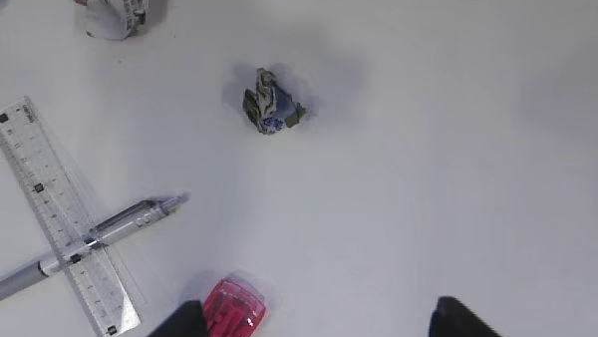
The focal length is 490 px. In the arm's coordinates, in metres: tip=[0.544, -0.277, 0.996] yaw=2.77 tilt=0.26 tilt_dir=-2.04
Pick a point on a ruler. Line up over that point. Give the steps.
Ruler: pixel (63, 216)
Going straight down, the gripper lands at: (302, 197)
Error right in the picture: about -0.151 m
Error up in the picture: about -0.011 m
Picture right, in the arm's axes = (cos(yaw), sin(yaw)) = (cos(2.77), sin(2.77)) = (-0.932, 0.363)
Picture up, in the arm's axes = (-sin(yaw), cos(yaw)) = (-0.363, -0.932)
Move = error right * picture right + error up * picture up = -0.151 * (-0.932, 0.363) + (-0.011) * (-0.363, -0.932) = (0.145, -0.045) m
Goal = tip + move = (0.544, -0.277) + (0.145, -0.045) = (0.689, -0.322) m
Distance to move = sqrt(0.145^2 + (-0.045)^2) = 0.152 m
Lined up before the move (within 0.02 m)? 0.152 >= 0.02, so no
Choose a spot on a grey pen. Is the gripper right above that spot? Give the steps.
Grey pen: pixel (151, 209)
Going straight down, the gripper lands at: (302, 197)
Error right in the picture: about -0.095 m
Error up in the picture: about -0.006 m
Picture right, in the arm's axes = (cos(yaw), sin(yaw)) = (cos(2.77), sin(2.77)) = (-0.932, 0.363)
Picture up, in the arm's axes = (-sin(yaw), cos(yaw)) = (-0.363, -0.932)
Move = error right * picture right + error up * picture up = -0.095 * (-0.932, 0.363) + (-0.006) * (-0.363, -0.932) = (0.091, -0.029) m
Goal = tip + move = (0.544, -0.277) + (0.091, -0.029) = (0.635, -0.306) m
Distance to move = sqrt(0.091^2 + (-0.029)^2) = 0.096 m
Lined up (within 0.02 m)? 0.096 >= 0.02, so no
